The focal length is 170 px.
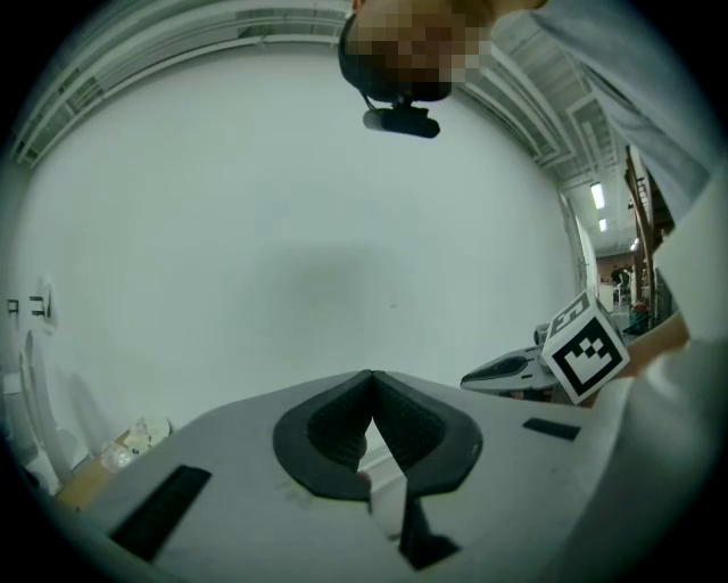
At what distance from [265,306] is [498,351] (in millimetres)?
884

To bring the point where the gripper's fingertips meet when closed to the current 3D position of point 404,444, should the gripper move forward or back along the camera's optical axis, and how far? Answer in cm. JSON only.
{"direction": "back", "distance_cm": 3.6}

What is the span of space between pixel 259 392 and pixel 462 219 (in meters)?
0.890

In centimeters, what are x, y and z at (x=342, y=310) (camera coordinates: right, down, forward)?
(-5.8, 4.9, 44.2)

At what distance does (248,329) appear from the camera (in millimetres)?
368

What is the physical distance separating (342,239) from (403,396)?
1.416 feet

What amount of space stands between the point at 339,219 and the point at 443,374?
0.591 meters

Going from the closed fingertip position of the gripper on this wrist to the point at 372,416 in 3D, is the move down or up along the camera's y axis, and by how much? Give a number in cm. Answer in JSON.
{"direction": "down", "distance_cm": 3.3}

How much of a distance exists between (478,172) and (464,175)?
153 mm

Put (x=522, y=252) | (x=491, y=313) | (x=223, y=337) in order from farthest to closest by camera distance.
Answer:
(x=522, y=252) > (x=491, y=313) > (x=223, y=337)

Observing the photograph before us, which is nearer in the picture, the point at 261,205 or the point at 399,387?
the point at 399,387

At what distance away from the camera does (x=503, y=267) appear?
66.0 cm

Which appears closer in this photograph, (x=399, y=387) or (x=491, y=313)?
(x=399, y=387)

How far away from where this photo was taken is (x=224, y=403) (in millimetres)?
328

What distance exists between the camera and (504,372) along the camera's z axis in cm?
19.0

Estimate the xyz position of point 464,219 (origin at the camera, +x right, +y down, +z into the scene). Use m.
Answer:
(0.402, -0.292, 0.608)

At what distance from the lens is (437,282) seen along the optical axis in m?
0.538

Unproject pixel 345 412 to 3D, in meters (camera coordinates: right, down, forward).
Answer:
(-0.011, 0.064, 0.079)

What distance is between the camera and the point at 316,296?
16.71 inches

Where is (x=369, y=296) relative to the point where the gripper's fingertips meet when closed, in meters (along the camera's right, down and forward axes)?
(0.002, -0.039, 0.356)

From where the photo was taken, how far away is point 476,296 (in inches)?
23.15

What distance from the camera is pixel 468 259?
1.939 feet

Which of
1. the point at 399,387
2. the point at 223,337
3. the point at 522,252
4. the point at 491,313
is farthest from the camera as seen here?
the point at 522,252

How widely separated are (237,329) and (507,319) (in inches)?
39.57

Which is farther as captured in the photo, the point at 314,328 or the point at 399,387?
the point at 314,328

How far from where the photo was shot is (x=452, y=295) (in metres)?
0.552

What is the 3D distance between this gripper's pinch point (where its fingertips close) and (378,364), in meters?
0.381
